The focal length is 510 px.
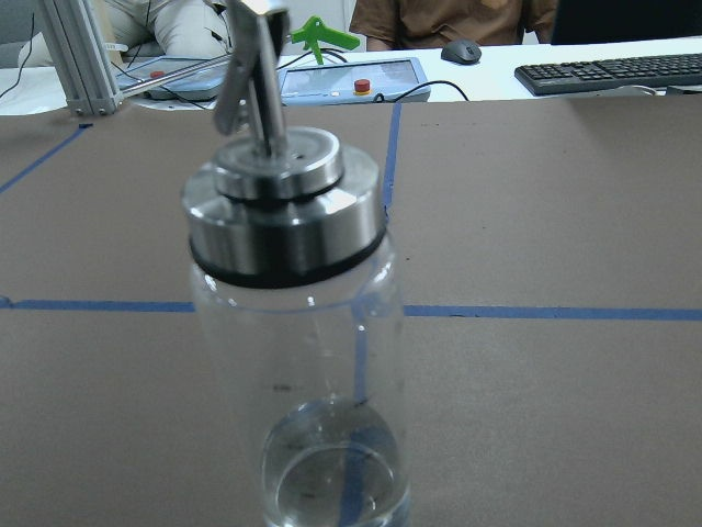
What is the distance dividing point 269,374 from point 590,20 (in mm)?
738

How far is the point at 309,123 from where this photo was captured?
0.617 m

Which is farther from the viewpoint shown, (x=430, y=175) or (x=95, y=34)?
(x=95, y=34)

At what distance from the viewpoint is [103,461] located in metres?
0.255

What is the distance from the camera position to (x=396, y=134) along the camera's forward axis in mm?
574

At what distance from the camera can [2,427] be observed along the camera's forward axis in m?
0.275

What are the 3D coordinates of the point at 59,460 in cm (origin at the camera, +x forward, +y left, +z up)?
(25.6, 14.8, -10.1)

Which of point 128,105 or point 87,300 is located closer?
point 87,300

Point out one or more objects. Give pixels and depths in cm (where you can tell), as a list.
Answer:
- little clear sauce [330, 473]
- keyboard [614, 71]: 95.6 cm

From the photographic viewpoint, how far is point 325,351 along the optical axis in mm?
136

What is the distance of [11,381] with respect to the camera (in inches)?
11.91

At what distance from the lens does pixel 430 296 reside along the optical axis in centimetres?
34.3

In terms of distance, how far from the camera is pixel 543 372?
0.284 metres

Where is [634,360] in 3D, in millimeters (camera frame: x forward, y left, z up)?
(287, -160, -56)

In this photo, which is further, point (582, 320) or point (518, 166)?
point (518, 166)

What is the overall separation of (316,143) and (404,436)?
178mm

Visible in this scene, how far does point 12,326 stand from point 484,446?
1.031 ft

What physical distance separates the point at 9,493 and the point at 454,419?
221 millimetres
